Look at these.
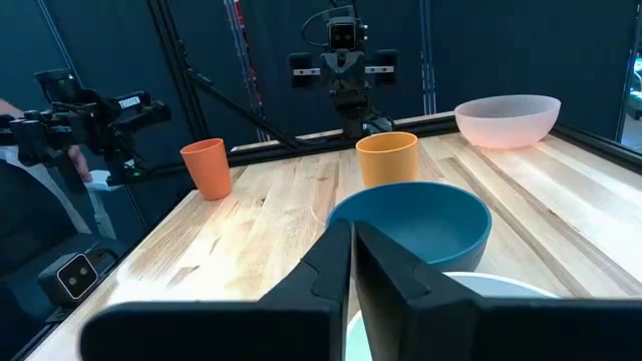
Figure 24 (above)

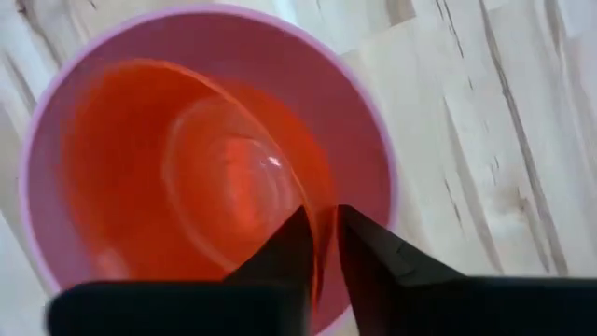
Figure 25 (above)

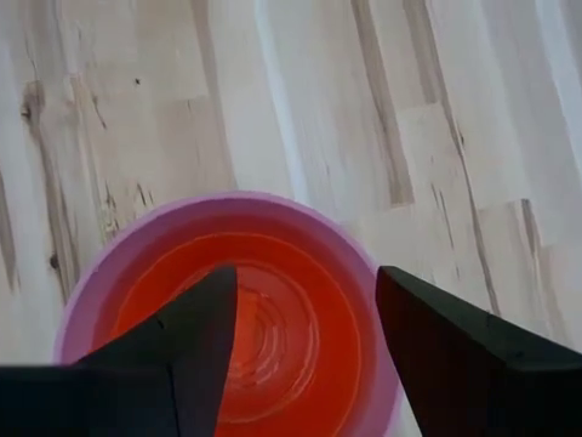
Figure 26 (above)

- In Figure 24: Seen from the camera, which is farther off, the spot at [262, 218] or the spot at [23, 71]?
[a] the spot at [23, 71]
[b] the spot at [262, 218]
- [a] the spot at [23, 71]
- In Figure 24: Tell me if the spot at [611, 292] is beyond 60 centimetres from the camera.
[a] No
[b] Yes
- [a] No
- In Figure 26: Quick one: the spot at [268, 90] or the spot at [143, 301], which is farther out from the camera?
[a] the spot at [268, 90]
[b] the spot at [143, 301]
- [a] the spot at [268, 90]
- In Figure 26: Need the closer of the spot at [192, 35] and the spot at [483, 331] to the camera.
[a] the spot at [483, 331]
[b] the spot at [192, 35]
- [a] the spot at [483, 331]
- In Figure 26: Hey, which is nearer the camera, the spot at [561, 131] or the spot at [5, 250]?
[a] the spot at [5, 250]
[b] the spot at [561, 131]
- [a] the spot at [5, 250]
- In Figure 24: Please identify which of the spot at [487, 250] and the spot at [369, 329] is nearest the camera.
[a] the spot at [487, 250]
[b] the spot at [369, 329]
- [b] the spot at [369, 329]
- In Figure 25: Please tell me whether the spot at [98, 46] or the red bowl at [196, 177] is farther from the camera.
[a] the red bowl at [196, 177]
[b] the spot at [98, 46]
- [a] the red bowl at [196, 177]
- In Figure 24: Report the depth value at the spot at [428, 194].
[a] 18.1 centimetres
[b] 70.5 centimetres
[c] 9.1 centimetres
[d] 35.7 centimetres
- [d] 35.7 centimetres
